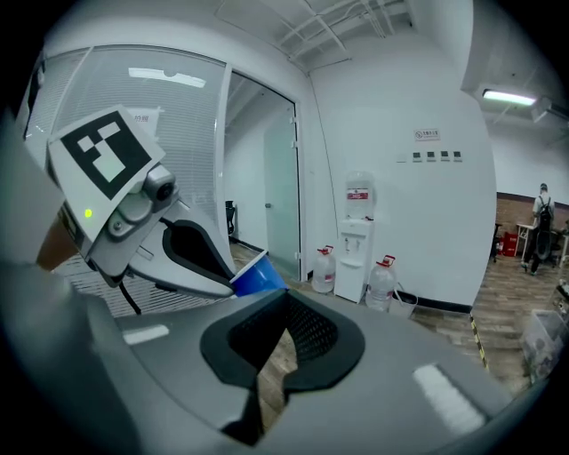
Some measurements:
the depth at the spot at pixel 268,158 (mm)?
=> 2003
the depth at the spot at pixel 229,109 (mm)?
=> 2695
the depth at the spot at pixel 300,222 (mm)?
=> 1567
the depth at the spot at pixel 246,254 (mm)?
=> 2765
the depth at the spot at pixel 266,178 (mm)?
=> 2110
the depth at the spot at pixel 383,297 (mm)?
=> 975
